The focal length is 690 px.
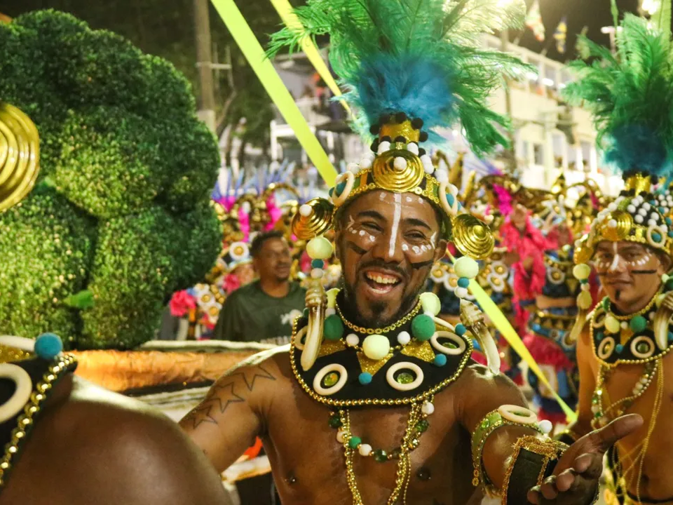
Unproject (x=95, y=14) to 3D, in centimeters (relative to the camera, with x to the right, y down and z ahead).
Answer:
(-359, -355, 1033)

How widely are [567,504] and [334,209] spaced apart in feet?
4.11

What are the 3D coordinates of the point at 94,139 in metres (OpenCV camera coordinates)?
(-1.13, -0.53, 3.25)

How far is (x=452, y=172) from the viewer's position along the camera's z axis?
790 cm

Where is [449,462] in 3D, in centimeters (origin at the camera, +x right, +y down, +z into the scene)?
(33, 62, 203)

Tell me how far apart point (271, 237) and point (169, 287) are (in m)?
2.08

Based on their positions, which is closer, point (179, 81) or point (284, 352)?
point (284, 352)

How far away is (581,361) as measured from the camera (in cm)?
364

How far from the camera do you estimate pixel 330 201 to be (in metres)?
2.39

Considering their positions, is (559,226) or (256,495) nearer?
(256,495)

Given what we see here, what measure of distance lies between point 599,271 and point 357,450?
77.5 inches

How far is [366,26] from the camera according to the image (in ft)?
7.70

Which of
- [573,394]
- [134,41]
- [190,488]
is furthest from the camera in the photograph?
[134,41]

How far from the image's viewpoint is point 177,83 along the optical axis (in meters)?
3.62

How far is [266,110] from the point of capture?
1424 centimetres

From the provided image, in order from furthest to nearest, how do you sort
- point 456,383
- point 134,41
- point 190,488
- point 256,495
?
point 134,41 → point 256,495 → point 456,383 → point 190,488

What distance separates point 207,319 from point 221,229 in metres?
3.39

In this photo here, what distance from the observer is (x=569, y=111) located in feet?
57.8

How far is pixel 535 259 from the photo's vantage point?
293 inches

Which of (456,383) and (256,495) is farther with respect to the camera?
(256,495)

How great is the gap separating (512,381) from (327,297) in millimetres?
658

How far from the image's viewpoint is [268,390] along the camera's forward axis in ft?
7.02

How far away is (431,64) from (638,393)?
1.95 m
